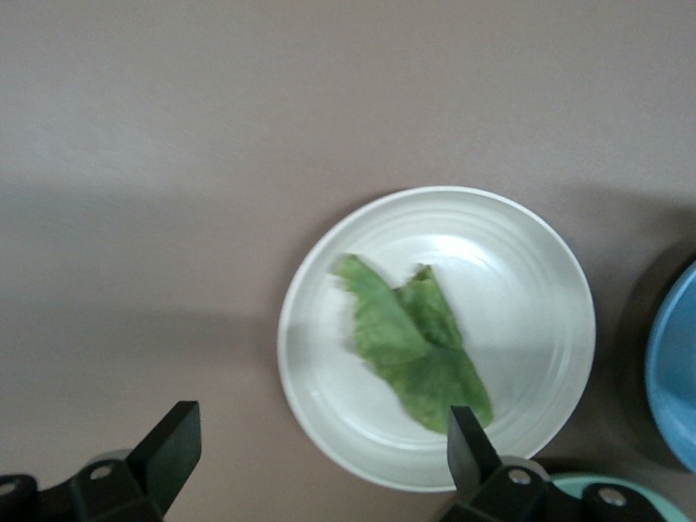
Question: how far away is point (236,129) from the camera in this shot
Answer in cm. Tell me briefly.
Answer: 25.7 centimeters or so.

Question: What distance separates point (392,319) from the camera? Answer in cm. Answer in a sentence.
Answer: I'd say 25.6 centimeters.

Question: Distance of point (392,319) relative to point (218,306)? Answer in cm. Tell me briefly.
Answer: 11.3 centimeters or so.

Question: Along the viewing direction, how far away is point (328,111)? Answer in cm. Tell me briefly.
Answer: 25.7 centimeters from the camera.

Question: From point (328,111), how far is point (236,129)? Answer in cm. Tell me briefly.
Answer: 5.8 centimeters

Question: What distance separates point (558,109) from point (636,248)? Answer in cm. Tell me briefly.
Answer: 10.7 centimeters

